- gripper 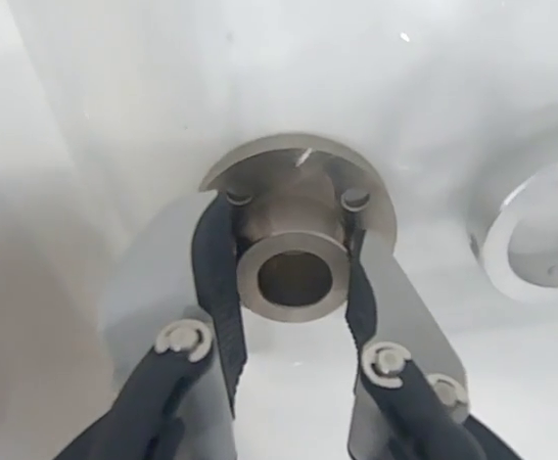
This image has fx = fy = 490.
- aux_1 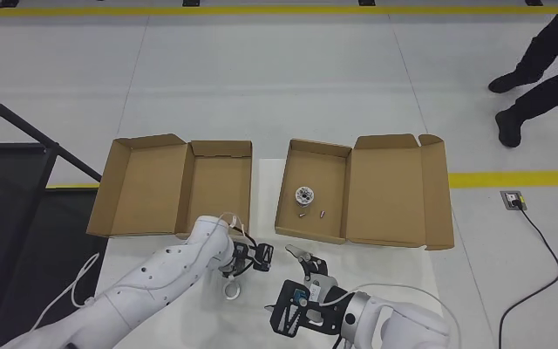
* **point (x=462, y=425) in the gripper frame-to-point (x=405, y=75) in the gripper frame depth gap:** 1.2 in
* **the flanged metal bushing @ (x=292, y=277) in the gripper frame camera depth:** 4.9 in
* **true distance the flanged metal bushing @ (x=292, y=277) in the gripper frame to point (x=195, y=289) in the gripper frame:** 1.2 in
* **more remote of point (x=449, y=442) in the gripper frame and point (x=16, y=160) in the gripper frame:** point (x=16, y=160) in the gripper frame
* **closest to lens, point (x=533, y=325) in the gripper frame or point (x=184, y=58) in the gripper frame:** point (x=184, y=58) in the gripper frame
